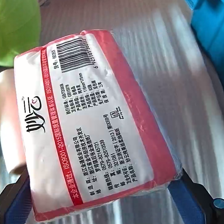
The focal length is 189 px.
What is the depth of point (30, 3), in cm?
15.9
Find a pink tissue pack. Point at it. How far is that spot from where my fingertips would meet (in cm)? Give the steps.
Where the fingertips would meet: pixel (106, 165), depth ~ 12.9 cm
Pink tissue pack: pixel (91, 116), depth ~ 9.2 cm
Forward = object depth - fingertip depth = 9.2 - 12.9 = -3.7 cm
Right of the fingertips ~ -0.8 cm
Down from the fingertips ~ -3.5 cm
Total distance = sqrt(forward**2 + right**2 + down**2) = sqrt((-3.7)**2 + (-0.8)**2 + (-3.5)**2) = 5.2 cm
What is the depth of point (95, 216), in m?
0.153
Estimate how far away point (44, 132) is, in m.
0.091
